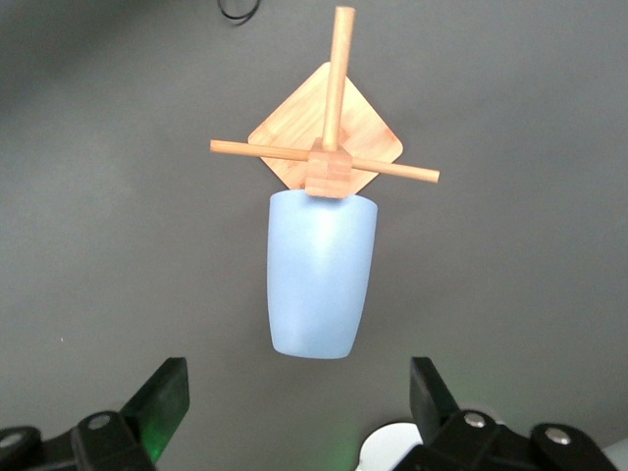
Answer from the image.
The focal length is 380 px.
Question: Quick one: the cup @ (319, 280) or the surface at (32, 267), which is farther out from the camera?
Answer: That's the surface at (32, 267).

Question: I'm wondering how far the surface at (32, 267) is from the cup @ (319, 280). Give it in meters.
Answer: I get 0.570 meters.

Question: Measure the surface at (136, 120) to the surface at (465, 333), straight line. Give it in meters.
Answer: Approximately 0.604 meters.

